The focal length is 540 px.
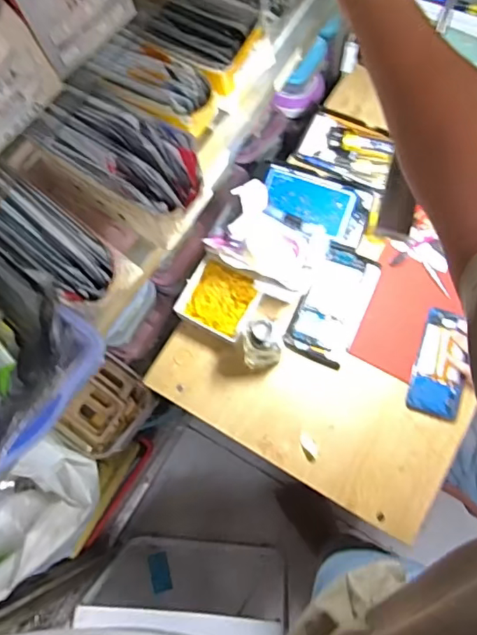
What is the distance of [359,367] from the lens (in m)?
0.810

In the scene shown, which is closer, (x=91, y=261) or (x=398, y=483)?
(x=91, y=261)

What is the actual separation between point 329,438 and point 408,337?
7.60 inches

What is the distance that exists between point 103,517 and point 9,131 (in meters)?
0.987

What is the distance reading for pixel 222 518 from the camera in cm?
145.5

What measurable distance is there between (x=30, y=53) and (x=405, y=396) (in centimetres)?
64.2

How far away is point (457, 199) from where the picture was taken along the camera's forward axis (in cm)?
35.4

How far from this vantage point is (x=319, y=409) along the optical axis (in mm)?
800

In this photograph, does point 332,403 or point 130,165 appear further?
point 332,403

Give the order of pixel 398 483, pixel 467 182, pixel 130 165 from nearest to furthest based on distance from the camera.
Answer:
pixel 467 182 → pixel 130 165 → pixel 398 483

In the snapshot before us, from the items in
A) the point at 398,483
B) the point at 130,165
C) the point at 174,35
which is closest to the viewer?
the point at 130,165

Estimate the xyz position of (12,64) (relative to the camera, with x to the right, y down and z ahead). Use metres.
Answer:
(-0.158, -0.182, 0.392)

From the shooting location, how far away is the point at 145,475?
1351 mm

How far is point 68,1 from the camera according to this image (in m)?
0.400

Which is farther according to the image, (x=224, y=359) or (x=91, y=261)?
(x=224, y=359)

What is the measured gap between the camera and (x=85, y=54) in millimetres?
455

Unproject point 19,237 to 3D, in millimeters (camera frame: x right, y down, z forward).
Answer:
(-208, -80, 546)

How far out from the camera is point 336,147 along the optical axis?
2.939 feet

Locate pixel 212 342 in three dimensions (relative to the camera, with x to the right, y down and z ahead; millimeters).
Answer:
(-35, 36, 845)

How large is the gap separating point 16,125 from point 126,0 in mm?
144

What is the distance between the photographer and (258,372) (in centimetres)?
83.2

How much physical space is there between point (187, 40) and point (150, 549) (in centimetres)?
124.5

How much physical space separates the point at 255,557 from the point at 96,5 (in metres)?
1.324
